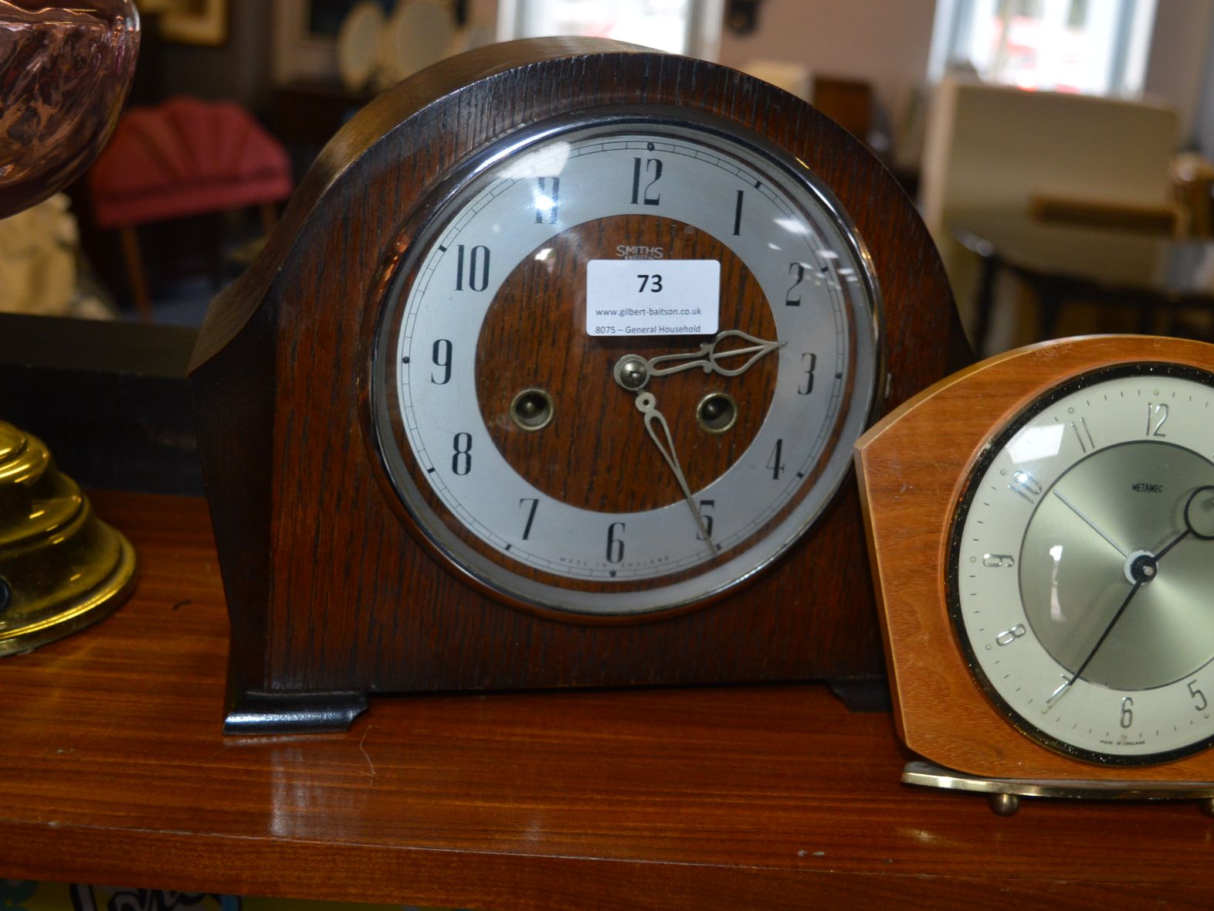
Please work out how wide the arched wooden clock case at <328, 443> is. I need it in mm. 244mm
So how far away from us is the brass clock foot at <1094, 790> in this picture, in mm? 628mm
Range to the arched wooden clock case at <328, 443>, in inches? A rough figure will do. 24in
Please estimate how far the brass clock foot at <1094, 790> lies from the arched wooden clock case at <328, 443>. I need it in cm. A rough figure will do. 26cm
